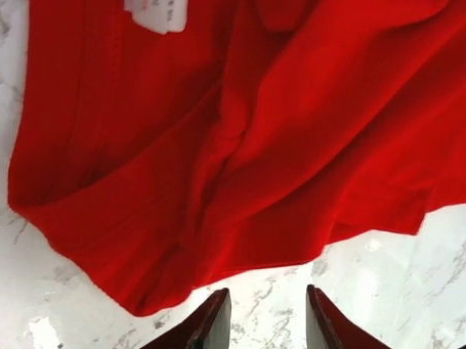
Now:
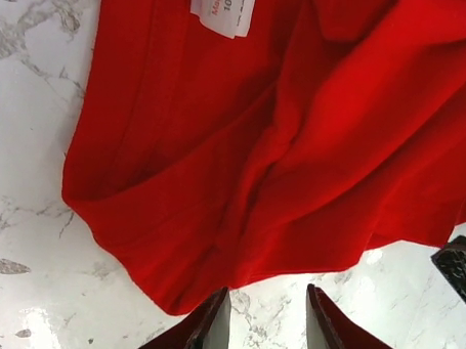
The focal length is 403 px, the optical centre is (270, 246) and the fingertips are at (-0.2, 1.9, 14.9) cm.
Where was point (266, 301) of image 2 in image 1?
[239, 297]
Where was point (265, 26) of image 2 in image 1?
[206, 19]
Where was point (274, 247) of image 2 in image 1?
[235, 243]
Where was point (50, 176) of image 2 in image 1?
out of view
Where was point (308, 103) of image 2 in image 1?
[254, 96]
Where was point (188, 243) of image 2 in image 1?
[149, 243]
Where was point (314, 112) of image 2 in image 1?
[260, 104]
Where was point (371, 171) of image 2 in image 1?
[328, 162]
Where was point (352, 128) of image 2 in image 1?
[306, 119]
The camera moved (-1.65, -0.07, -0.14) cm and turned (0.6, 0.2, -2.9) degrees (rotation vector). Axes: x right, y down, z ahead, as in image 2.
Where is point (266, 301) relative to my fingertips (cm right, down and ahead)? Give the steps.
Match in image 1: (239, 297)
Lens distortion: small
With the camera's turn undone = (239, 297) rotated by (-0.6, -0.2, 2.9) degrees = (235, 300)
Shift in x = 235 - 266 = -31 px
Pixels from centre = 235 - 270 = -35 px
Depth = (focal length * move right - pixels from centre * move ahead) / shift = (403 * (-1.65) - (-35) * (-0.14)) / (-31) = (-664.95 - 4.9) / (-31) = -669.85 / (-31) = 21.6 cm
Right of the camera = (x - centre x) * depth / focal length = (266 - 270) * 21.6 / 403 = -0.2 cm
Down from the camera = (y - centre y) * depth / focal length = (301 - 246) * 21.6 / 403 = 2.9 cm
Offset = (right, down, depth) - fingertips = (-0.2, 2.9, 21.6) - (-0.2, 1.9, 14.9) = (0.0, 1.0, 6.7) cm
If I closed now, would that point be between the fingertips? no
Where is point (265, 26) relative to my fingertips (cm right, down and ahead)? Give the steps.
Match in image 1: (206, 19)
Lens distortion: small
With the camera's turn undone = (206, 19) rotated by (-0.6, -0.2, 2.9) degrees = (216, 21)
Shift in x = 216 - 265 = -49 px
Pixels from centre = 216 - 270 = -54 px
Depth = (focal length * move right - pixels from centre * move ahead) / shift = (403 * (-1.65) - (-54) * (-0.14)) / (-49) = (-664.95 - 7.56) / (-49) = -672.51 / (-49) = 13.7 cm
Right of the camera = (x - centre x) * depth / focal length = (265 - 270) * 13.7 / 403 = -0.2 cm
Down from the camera = (y - centre y) * depth / focal length = (26 - 246) * 13.7 / 403 = -7.5 cm
Offset = (right, down, depth) - fingertips = (-0.2, -7.5, 13.7) - (-0.2, 1.9, 14.9) = (0.0, -9.4, -1.2) cm
If I closed now, would that point be between the fingertips? no
